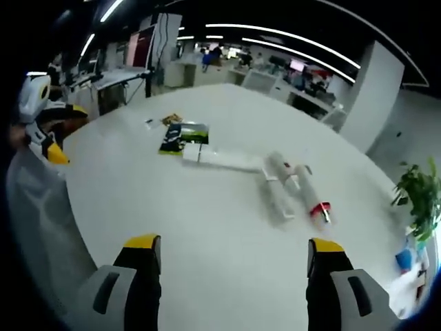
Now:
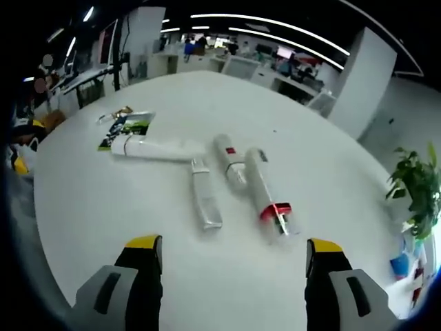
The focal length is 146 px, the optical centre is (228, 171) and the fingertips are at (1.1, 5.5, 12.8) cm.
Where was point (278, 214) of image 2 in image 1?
[324, 210]
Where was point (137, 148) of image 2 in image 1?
[211, 157]
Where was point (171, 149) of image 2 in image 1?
[242, 160]
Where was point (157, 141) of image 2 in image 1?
[228, 152]
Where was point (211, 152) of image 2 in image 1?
[268, 165]
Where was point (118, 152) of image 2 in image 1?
[190, 158]
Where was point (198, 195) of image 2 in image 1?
[277, 197]
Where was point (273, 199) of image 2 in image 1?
[320, 200]
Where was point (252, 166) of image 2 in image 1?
[302, 177]
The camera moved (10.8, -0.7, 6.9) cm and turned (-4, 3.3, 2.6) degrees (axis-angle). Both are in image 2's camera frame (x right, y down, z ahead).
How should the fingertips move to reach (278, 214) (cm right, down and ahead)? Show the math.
Same point in image 1: (324, 210)
Lens distortion: too large to triangulate
Depth ≈ 17.8 cm
Right of the camera ≈ 6.6 cm
Down from the camera ≈ 5.7 cm
From the fingertips = (right, down, depth) - fingertips = (6.6, 5.7, 17.8) - (1.1, 5.5, 12.8) = (5.5, 0.2, 5.0) cm
Between the fingers? no
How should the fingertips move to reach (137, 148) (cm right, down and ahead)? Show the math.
Same point in image 1: (211, 157)
Lens distortion: too large to triangulate
Depth ≈ 22.0 cm
Right of the camera ≈ -16.2 cm
Down from the camera ≈ -4.1 cm
From the fingertips = (right, down, depth) - fingertips = (-16.2, -4.1, 22.0) - (1.1, 5.5, 12.8) = (-17.3, -9.6, 9.2) cm
Between the fingers? no
